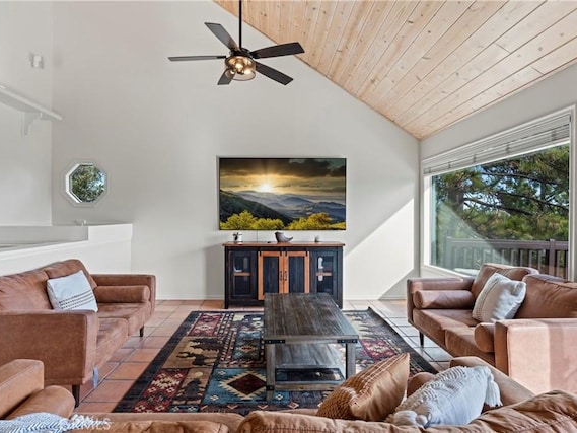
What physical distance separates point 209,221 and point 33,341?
3.04 meters

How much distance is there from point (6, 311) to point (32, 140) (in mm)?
3357

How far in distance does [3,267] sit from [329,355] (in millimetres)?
2612

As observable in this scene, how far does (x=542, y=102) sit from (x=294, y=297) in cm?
277

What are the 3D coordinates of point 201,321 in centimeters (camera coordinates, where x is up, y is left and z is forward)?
(-124, 103, 405)

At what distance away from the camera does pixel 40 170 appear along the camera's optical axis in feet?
15.6

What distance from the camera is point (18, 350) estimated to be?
2149mm

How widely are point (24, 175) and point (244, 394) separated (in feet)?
13.7

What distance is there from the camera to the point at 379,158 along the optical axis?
5.23 m

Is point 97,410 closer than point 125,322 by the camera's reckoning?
Yes

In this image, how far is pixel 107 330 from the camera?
263 cm

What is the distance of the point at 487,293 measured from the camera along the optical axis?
284 cm

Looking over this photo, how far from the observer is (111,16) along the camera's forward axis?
16.1 ft

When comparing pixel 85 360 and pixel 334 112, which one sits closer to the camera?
pixel 85 360

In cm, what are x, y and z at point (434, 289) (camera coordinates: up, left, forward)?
(-72, -143, 346)

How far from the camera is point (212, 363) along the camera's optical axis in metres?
2.94

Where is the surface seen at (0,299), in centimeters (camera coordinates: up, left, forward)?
(-56, 194, 228)

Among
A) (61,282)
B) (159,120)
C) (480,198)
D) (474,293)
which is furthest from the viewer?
(159,120)

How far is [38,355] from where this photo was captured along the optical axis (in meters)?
2.16

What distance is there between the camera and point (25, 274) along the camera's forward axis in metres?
2.63

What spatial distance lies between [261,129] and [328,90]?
114 centimetres

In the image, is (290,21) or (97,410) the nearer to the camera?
(97,410)

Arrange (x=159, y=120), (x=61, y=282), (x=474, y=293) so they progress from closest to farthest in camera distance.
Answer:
1. (x=61, y=282)
2. (x=474, y=293)
3. (x=159, y=120)
